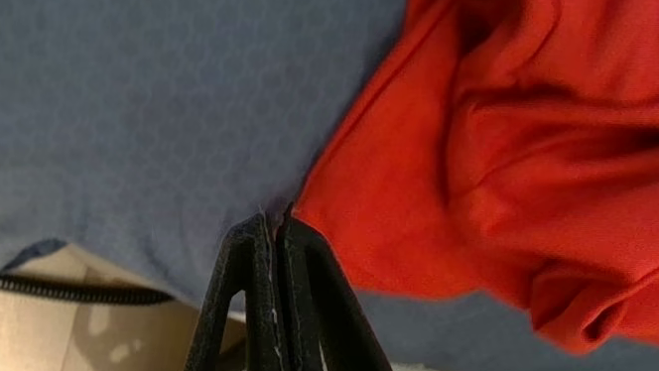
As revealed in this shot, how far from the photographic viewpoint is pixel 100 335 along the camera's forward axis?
66.4 centimetres

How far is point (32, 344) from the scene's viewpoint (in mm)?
637

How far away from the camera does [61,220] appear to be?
0.231 metres

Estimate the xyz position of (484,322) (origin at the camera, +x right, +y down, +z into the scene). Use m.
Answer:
(0.065, 0.059, 0.289)

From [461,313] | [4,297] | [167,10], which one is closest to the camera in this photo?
[167,10]

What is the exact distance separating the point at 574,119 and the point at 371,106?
2.17 inches

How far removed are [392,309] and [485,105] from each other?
114mm

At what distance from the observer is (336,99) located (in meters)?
0.208

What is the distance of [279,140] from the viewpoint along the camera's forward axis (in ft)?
0.688

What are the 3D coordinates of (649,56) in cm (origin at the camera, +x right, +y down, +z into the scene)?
(8.0, -3.2, 18.9)

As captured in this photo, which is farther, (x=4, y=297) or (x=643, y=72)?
(x=4, y=297)

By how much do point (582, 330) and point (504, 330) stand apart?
0.264ft

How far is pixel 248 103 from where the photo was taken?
20.3 centimetres

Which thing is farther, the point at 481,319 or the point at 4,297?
the point at 4,297

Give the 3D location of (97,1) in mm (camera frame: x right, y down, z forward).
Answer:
(-66, -52, 183)

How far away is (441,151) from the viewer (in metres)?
0.212

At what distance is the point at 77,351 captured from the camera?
65.5 centimetres

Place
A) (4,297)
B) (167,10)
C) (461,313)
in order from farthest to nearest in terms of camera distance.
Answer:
(4,297)
(461,313)
(167,10)

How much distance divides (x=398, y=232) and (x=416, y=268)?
0.055 feet

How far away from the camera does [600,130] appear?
206 millimetres

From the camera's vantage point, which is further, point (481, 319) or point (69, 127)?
point (481, 319)

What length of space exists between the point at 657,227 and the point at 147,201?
0.154m

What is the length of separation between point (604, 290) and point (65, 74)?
174 millimetres
